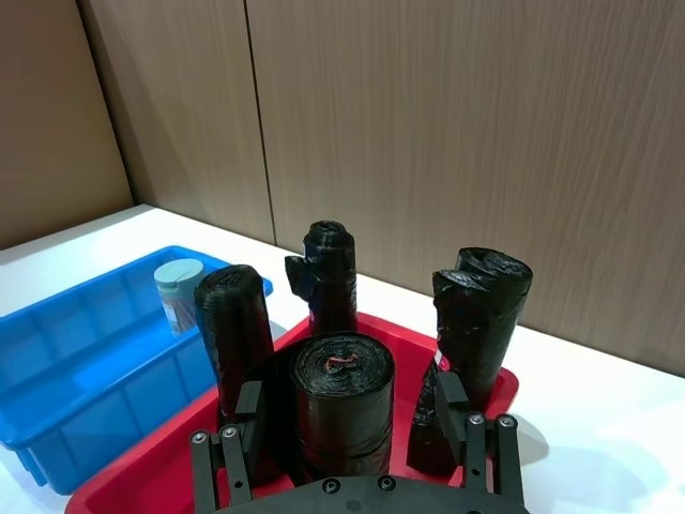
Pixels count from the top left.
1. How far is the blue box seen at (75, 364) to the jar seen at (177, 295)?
13.2 cm
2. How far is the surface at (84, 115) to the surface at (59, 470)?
68.1 cm
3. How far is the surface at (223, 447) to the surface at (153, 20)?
69.9 cm
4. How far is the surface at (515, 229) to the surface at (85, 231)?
72.1 cm
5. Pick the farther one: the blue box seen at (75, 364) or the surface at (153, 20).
the surface at (153, 20)
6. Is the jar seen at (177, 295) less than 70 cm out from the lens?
yes
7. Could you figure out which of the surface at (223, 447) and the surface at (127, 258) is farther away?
the surface at (127, 258)
